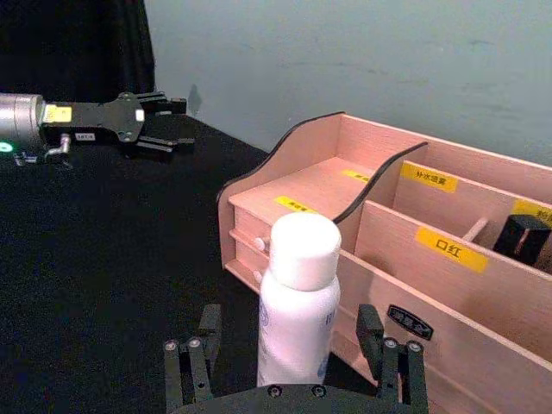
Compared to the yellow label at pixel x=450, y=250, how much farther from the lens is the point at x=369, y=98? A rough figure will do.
22 cm
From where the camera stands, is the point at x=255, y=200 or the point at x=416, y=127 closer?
the point at x=255, y=200
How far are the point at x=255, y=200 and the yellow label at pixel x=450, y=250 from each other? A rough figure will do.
17 cm
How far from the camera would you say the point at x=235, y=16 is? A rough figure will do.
62 cm
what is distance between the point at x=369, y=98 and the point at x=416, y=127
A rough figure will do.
8 cm
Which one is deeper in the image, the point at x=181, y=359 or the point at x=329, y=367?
the point at x=329, y=367
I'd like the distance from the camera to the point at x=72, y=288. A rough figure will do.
33 cm
